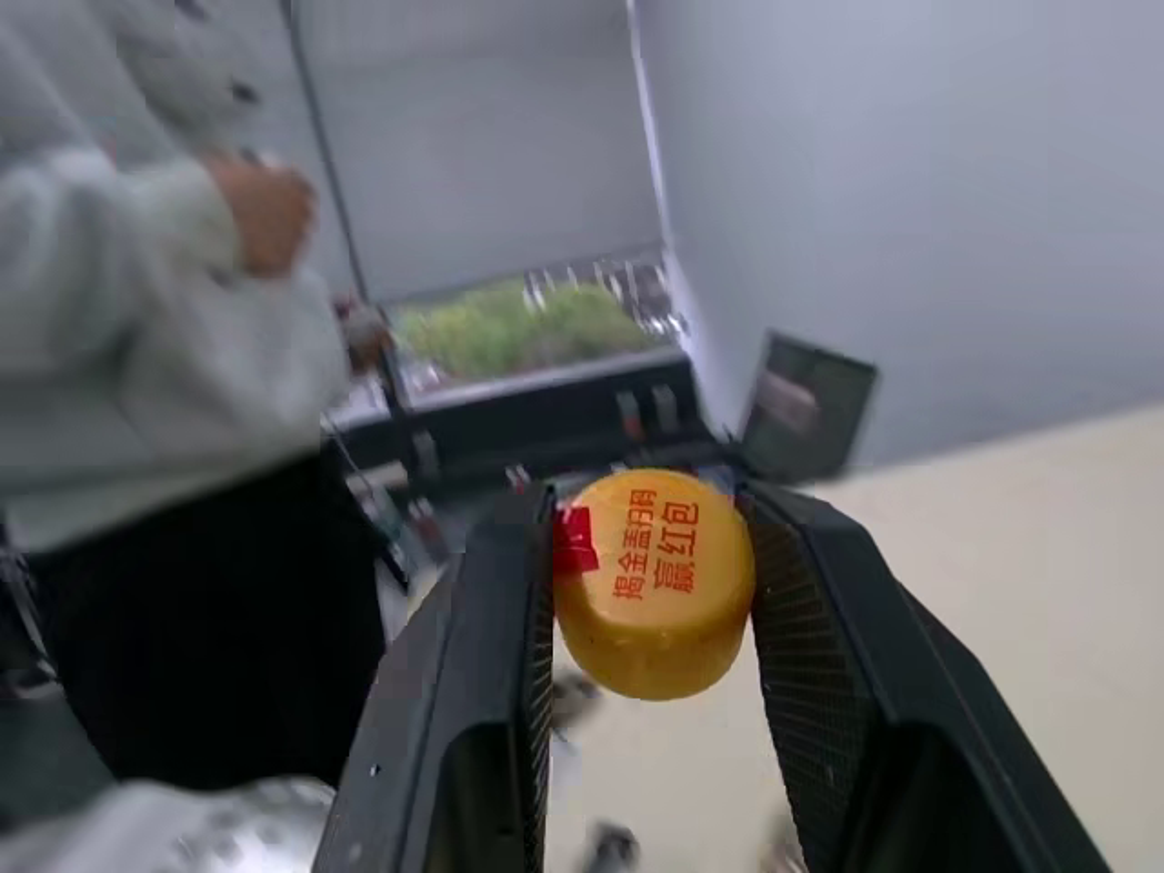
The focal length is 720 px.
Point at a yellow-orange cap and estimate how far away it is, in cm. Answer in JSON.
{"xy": [653, 579], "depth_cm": 8.9}
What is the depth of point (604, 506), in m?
0.10
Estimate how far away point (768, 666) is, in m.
0.09
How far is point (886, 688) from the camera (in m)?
0.06
